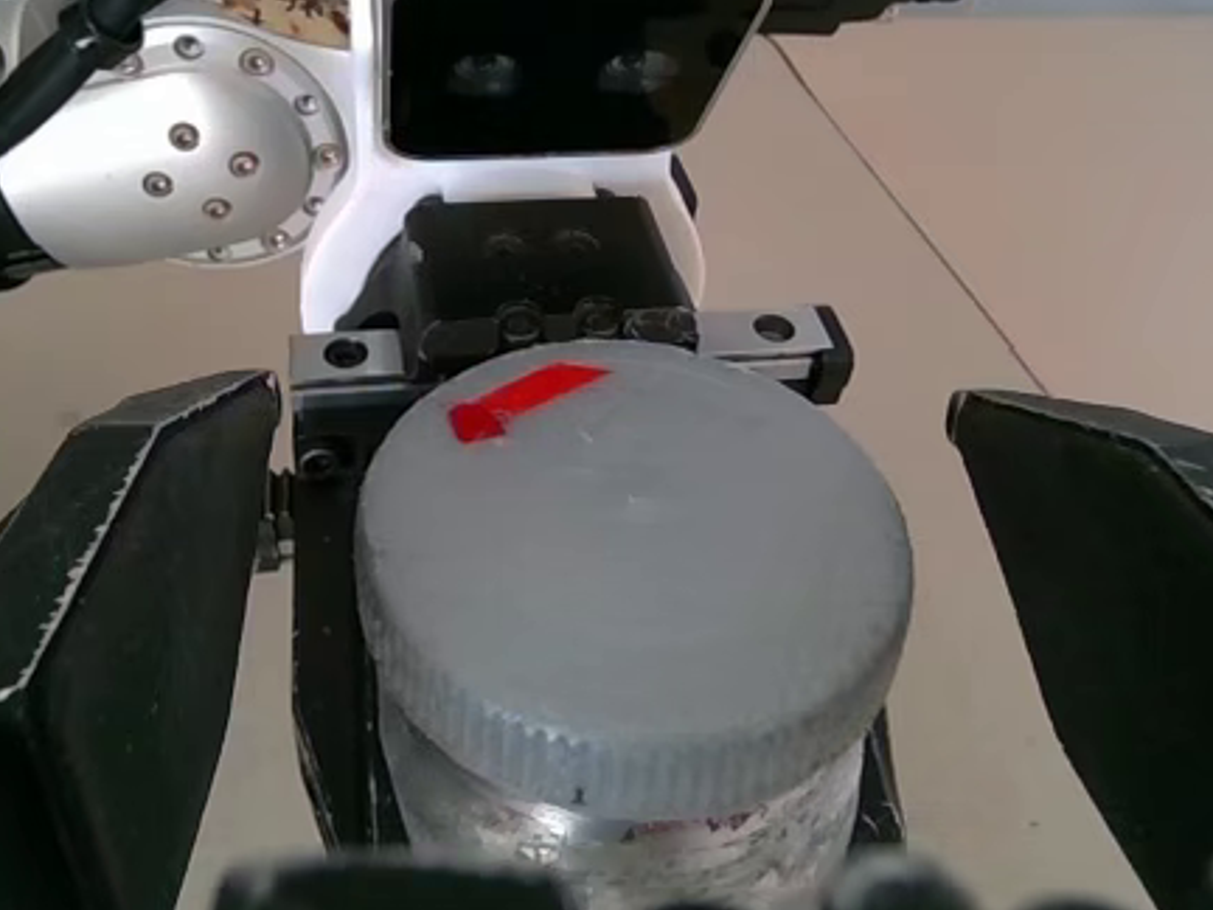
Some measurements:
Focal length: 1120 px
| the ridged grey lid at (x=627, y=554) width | 43 millimetres. |
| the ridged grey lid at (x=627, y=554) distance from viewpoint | 85 millimetres. |
